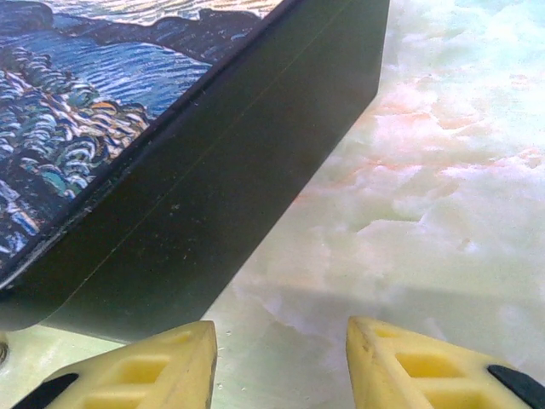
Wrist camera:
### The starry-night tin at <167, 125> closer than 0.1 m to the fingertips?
yes

